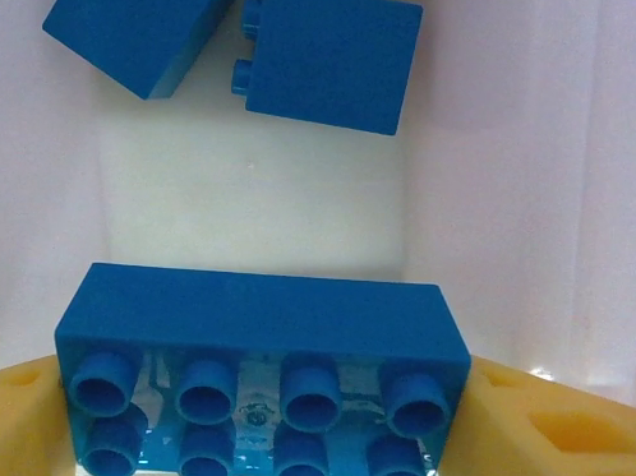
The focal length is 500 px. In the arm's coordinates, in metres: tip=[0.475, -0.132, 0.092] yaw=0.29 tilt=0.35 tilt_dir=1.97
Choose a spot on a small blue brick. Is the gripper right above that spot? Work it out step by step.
Small blue brick: at (332, 61)
Going straight down, the gripper lands at: (257, 349)
Gap right in the picture ≈ 0.016 m
Gap up in the picture ≈ 0.057 m
Picture right, in the arm's axes = (cos(yaw), sin(yaw)) = (cos(0.29), sin(0.29)) = (0.958, 0.286)
Picture up, in the arm's axes = (-sin(yaw), cos(yaw)) = (-0.286, 0.958)
Move = gap right × picture right + gap up × picture up = 0.016 × (0.958, 0.286) + 0.057 × (-0.286, 0.958) = (-0.001, 0.059) m
Goal = tip + move = (0.475, -0.132) + (-0.001, 0.059) = (0.474, -0.073) m
Length of the move = √((-0.001)² + 0.059²) = 0.059 m
Lined up (within 0.02 m)? 0.059 ≥ 0.02, so no
